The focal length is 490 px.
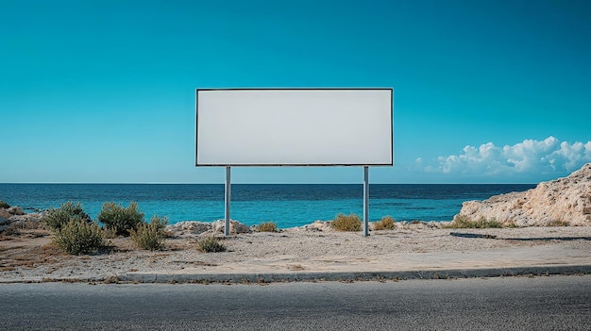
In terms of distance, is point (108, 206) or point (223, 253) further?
point (108, 206)

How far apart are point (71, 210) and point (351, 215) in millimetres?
10612

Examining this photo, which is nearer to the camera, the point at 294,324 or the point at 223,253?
the point at 294,324

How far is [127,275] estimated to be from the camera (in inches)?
350

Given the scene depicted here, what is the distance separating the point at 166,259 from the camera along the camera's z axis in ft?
35.6

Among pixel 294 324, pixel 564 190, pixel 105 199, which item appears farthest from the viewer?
pixel 105 199

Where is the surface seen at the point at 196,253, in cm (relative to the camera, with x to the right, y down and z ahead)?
(-239, 213, 1184)

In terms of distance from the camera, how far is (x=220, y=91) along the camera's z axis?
1583 centimetres

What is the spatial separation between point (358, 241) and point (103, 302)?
323 inches

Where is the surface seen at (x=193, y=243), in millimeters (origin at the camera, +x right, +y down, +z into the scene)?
(-2835, 2168, 13523)

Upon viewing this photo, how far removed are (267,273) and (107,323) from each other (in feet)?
11.3

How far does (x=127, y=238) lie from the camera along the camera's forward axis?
1487cm

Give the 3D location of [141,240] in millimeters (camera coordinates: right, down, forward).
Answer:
(-3901, 1909, 12352)

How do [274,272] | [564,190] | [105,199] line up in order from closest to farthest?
[274,272], [564,190], [105,199]

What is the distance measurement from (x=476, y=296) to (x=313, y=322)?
291 cm

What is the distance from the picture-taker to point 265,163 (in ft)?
51.8

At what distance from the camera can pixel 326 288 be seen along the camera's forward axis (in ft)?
27.2

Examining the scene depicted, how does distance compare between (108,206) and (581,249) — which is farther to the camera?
(108,206)

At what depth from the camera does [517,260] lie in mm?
10352

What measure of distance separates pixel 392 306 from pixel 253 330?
2185 millimetres

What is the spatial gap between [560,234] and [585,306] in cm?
927

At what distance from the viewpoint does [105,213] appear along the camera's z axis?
15.5 m

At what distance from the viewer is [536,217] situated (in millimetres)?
24578
